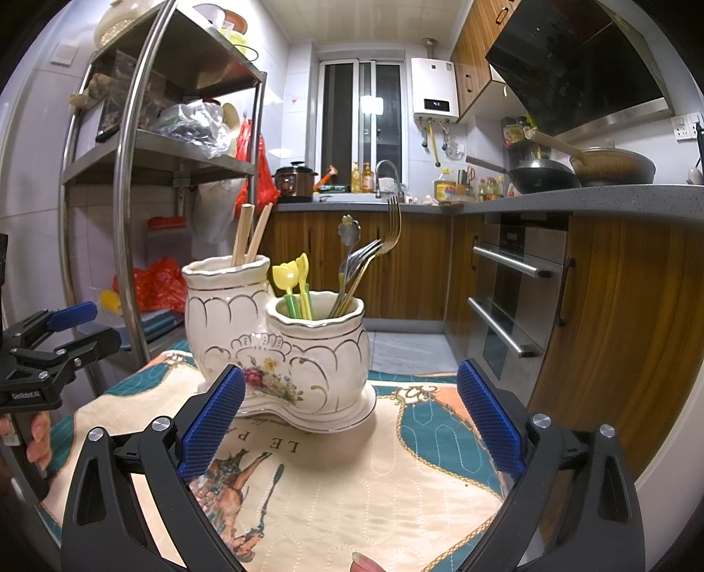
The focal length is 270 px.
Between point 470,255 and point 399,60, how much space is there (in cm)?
200.4

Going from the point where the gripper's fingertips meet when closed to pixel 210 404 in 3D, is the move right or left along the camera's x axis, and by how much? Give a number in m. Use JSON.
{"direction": "left", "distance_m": 0.048}

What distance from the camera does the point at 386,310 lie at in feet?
5.36

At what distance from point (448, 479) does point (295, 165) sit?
5.977ft

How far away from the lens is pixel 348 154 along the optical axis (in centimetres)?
205.4

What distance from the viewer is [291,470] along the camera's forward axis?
0.18 m

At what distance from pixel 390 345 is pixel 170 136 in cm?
140.6

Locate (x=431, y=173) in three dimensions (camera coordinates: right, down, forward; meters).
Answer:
(0.603, -0.897, 1.881)

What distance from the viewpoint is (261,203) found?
1330 mm

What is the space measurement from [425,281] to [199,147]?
4.435 ft

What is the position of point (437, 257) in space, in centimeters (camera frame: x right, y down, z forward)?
(49.0, -19.5, 151.3)

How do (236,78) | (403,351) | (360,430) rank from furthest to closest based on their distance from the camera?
(403,351), (236,78), (360,430)

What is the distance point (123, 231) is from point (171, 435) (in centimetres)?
47.0

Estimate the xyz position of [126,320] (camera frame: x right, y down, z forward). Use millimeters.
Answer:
(-417, 55, 370)

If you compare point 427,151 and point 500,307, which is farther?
point 427,151

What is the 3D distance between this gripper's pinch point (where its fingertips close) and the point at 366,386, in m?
0.14

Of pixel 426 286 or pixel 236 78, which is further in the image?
pixel 426 286

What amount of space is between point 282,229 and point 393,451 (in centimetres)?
153.5

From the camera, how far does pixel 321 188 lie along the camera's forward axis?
2087 millimetres

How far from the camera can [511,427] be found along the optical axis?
0.06 m

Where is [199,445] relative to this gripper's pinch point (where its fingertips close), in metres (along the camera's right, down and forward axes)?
(-0.047, 0.010, -0.067)

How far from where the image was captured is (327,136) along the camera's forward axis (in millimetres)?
2032

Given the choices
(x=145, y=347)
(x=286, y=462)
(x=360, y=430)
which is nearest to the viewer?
(x=286, y=462)

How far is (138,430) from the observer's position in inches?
7.09

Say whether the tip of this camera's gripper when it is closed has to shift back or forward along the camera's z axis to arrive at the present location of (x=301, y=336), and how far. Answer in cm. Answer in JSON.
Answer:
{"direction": "forward", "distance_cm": 6.2}

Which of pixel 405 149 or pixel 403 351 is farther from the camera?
pixel 405 149

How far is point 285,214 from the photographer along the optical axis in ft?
5.08
